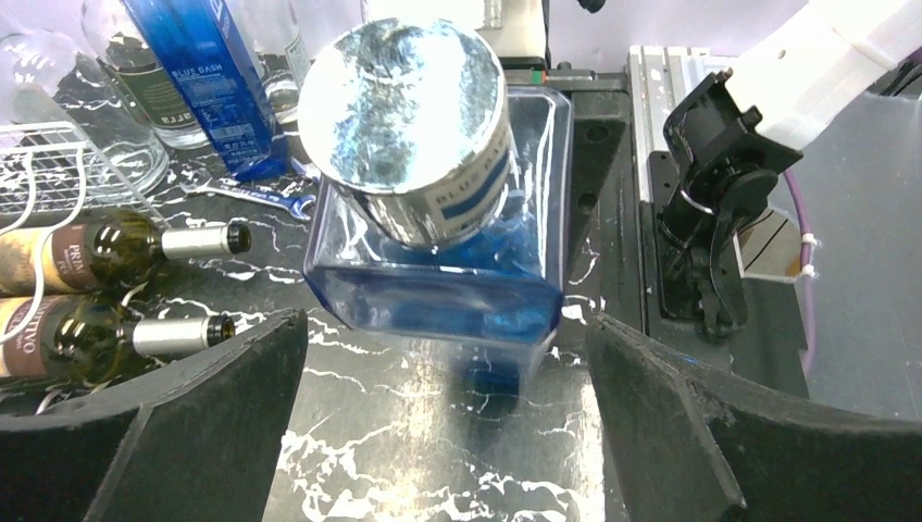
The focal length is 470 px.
If the arm picks up objects in order from the left of the image to the right, which does it grab first, the wine bottle at pixel column 103, row 255 or the silver cap at pixel column 405, row 106?
A) the wine bottle
B) the silver cap
Answer:
A
Seen from the camera, in which direction would pushing the wine bottle at pixel column 103, row 255 sideways never bring it nearer to the blue bottle at pixel column 439, row 149: left or right?
A) right
B) left
Answer:
B
Dragging both straight at the camera, does the blue bottle at pixel column 439, row 149 reach it after the wine bottle at pixel column 103, row 255?
A) yes
B) no
Answer:
B
